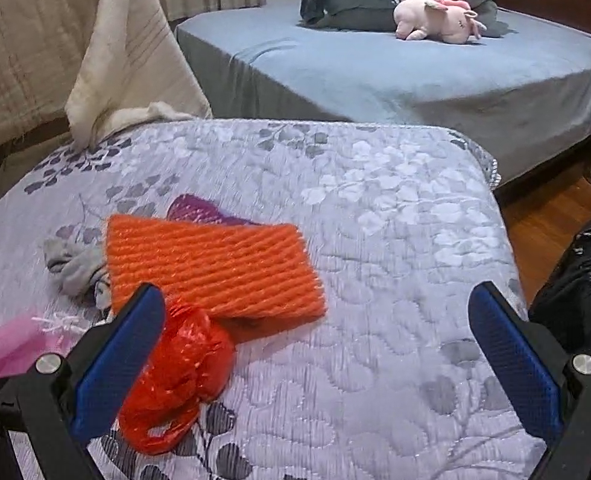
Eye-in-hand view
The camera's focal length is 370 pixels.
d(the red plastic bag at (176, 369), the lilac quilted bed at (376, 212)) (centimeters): 21.3
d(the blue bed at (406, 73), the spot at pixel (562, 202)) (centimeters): 82.2
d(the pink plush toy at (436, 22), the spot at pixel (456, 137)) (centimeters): 86.3
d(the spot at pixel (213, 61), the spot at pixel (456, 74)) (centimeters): 94.5
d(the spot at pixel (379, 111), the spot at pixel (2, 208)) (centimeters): 62.0
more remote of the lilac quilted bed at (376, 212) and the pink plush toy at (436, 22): pink plush toy
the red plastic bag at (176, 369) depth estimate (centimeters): 17.2
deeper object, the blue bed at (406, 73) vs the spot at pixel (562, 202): spot at pixel (562, 202)
